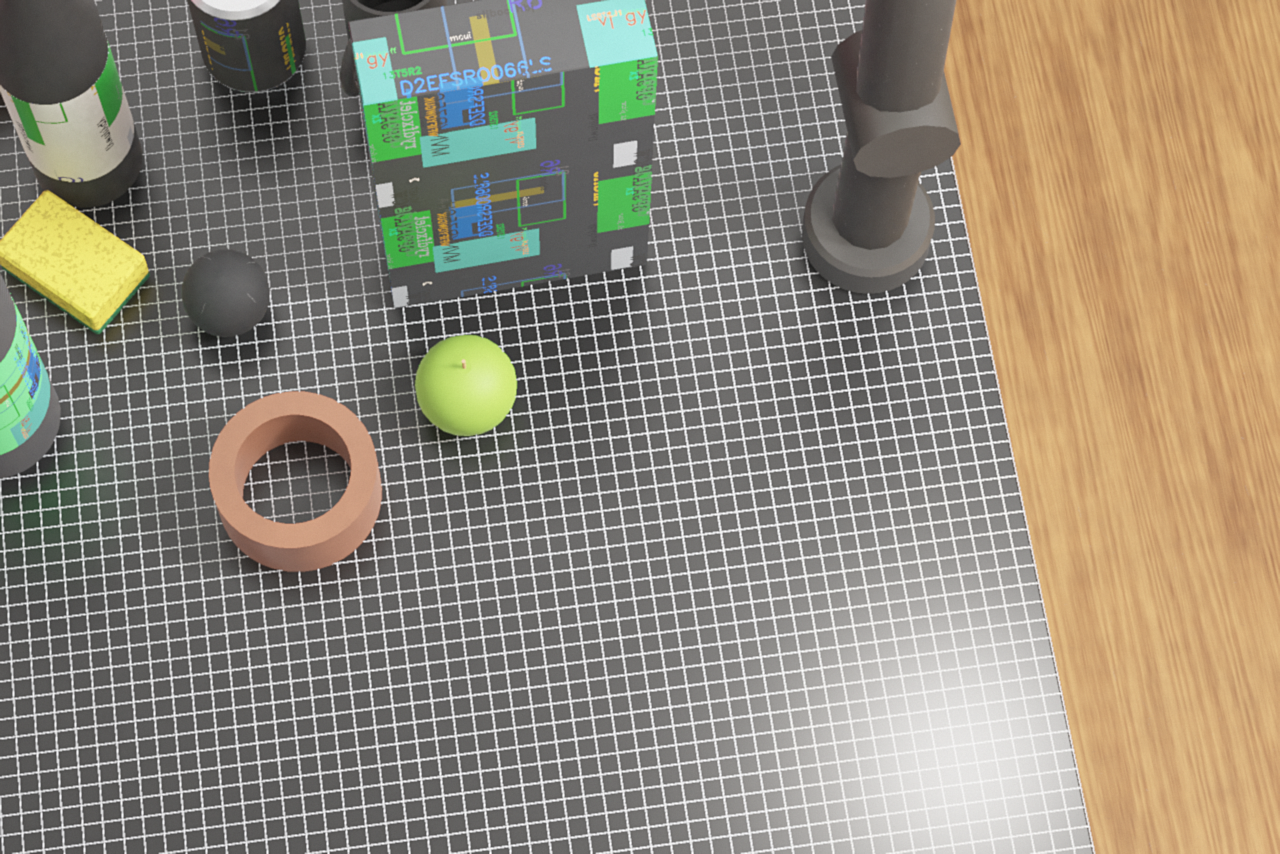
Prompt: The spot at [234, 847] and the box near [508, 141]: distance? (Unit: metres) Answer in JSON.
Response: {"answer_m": 0.48}

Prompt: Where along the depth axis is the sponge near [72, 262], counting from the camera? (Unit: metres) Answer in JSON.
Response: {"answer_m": 1.88}

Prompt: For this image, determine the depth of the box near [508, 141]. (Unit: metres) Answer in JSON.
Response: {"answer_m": 1.71}

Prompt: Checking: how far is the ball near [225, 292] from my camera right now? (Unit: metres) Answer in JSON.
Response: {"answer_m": 1.84}

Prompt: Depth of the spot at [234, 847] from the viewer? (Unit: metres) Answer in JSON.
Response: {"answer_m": 1.76}

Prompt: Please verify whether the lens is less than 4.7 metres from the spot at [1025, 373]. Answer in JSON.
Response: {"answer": true}

